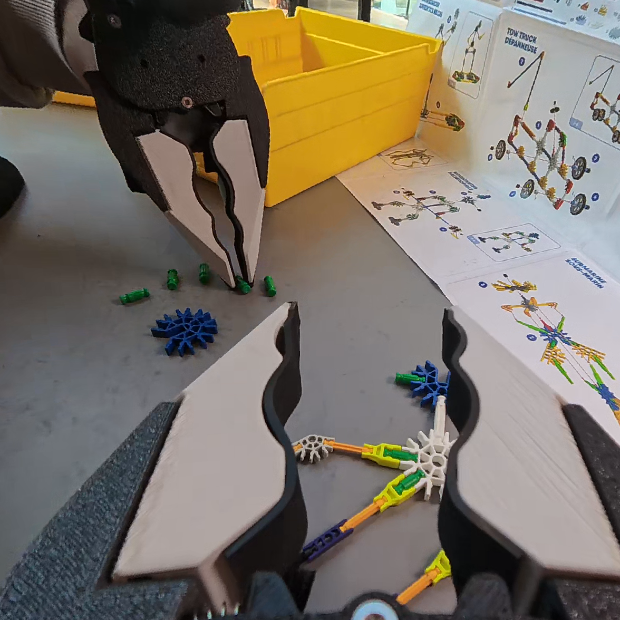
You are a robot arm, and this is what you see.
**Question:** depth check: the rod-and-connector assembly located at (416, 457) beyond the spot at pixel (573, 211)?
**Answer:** No.

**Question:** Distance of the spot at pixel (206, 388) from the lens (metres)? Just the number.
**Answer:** 0.100

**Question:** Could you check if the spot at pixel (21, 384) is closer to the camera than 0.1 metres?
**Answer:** No.

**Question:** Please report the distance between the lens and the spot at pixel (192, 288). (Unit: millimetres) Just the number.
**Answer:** 318

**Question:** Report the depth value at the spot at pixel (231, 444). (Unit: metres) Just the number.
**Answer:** 0.083

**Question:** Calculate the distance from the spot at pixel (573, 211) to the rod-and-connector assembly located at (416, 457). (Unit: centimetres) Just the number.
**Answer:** 29.4

